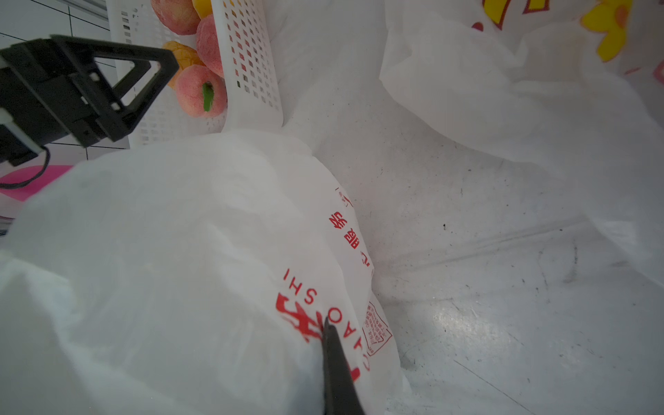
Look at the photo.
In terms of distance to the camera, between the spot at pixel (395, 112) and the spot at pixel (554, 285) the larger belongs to the spot at pixel (395, 112).
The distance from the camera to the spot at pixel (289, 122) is 30.6cm.
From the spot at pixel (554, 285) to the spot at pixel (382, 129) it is 18.1cm.
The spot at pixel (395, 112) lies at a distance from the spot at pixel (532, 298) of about 18.5cm.
